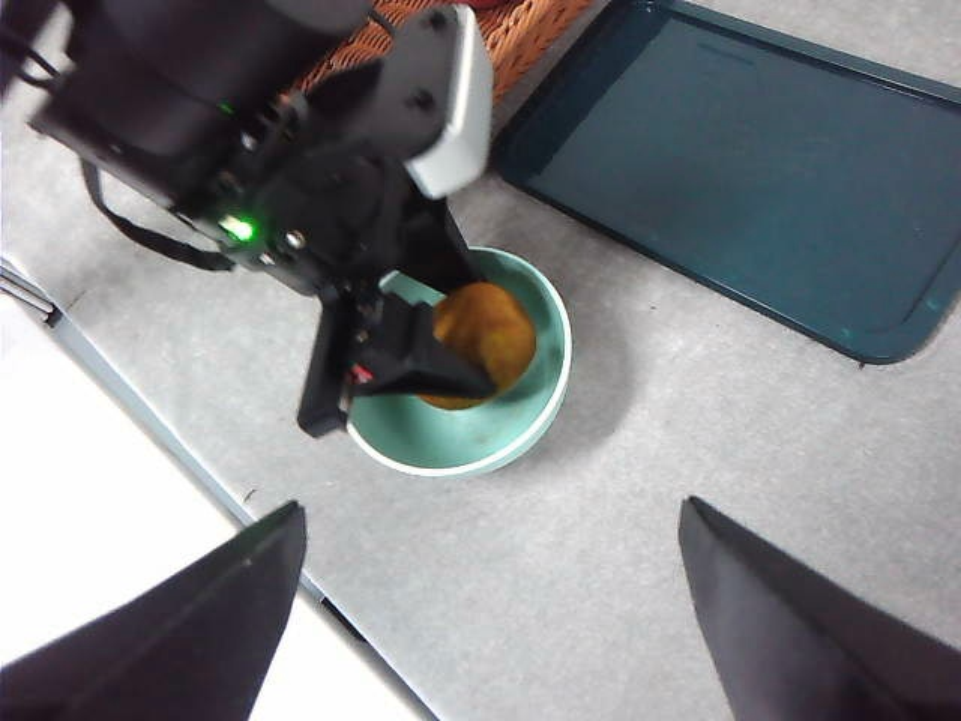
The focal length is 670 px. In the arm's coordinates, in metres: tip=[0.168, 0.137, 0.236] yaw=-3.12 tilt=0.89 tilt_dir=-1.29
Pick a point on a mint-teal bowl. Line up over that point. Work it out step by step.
Mint-teal bowl: at (418, 439)
Going straight down, the gripper lands at: (633, 636)
Offset right in the image ≈ -0.096 m
Offset up in the image ≈ 0.091 m
Image right, in the arm's axes = (cos(yaw), sin(yaw)) = (cos(-3.12), sin(-3.12)) = (-1.000, -0.022)
Image up, in the arm's axes = (-sin(yaw), cos(yaw)) = (0.022, -1.000)
Move = offset right × image right + offset up × image up = -0.096 × (-1.000, -0.022) + 0.091 × (0.022, -1.000) = (0.098, -0.089) m
New position = tip + move = (0.168, 0.137) + (0.098, -0.089) = (0.266, 0.048) m
Length of the move = √(0.098² + (-0.089)²) = 0.132 m
Already lined up (within 0.02 m)? 0.132 ≥ 0.02, so no
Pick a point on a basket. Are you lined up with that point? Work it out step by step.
Basket: at (518, 29)
Going straight down, the gripper lands at: (633, 636)
Offset right in the image ≈ -0.028 m
Offset up in the image ≈ 0.318 m
Image right, in the arm's axes = (cos(yaw), sin(yaw)) = (cos(-3.12), sin(-3.12)) = (-1.000, -0.022)
Image up, in the arm's axes = (-sin(yaw), cos(yaw)) = (0.022, -1.000)
Move = offset right × image right + offset up × image up = -0.028 × (-1.000, -0.022) + 0.318 × (0.022, -1.000) = (0.035, -0.317) m
New position = tip + move = (0.168, 0.137) + (0.035, -0.317) = (0.203, -0.180) m
Length of the move = √(0.035² + (-0.317)²) = 0.319 m
Lined up (within 0.02 m)? 0.319 ≥ 0.02, so no
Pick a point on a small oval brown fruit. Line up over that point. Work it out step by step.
Small oval brown fruit: at (482, 322)
Going straight down, the gripper lands at: (633, 636)
Offset right in the image ≈ -0.048 m
Offset up in the image ≈ 0.128 m
Image right, in the arm's axes = (cos(yaw), sin(yaw)) = (cos(-3.12), sin(-3.12)) = (-1.000, -0.022)
Image up, in the arm's axes = (-sin(yaw), cos(yaw)) = (0.022, -1.000)
Move = offset right × image right + offset up × image up = -0.048 × (-1.000, -0.022) + 0.128 × (0.022, -1.000) = (0.051, -0.127) m
New position = tip + move = (0.168, 0.137) + (0.051, -0.127) = (0.219, 0.010) m
Length of the move = √(0.051² + (-0.127)²) = 0.137 m
Already lined up (within 0.02 m)? 0.137 ≥ 0.02, so no
